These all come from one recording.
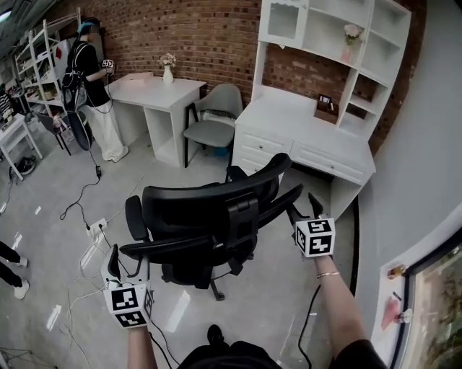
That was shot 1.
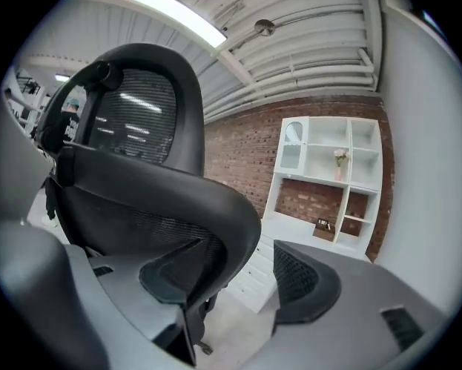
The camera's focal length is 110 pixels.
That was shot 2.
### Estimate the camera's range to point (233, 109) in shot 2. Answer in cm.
203

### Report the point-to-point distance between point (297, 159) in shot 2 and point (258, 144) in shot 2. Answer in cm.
84

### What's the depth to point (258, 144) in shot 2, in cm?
168

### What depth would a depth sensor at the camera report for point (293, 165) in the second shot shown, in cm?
99

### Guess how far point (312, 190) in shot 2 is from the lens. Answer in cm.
109

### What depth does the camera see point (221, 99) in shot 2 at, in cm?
181

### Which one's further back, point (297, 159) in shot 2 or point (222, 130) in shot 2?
point (222, 130) in shot 2

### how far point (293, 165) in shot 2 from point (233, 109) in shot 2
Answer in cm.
177

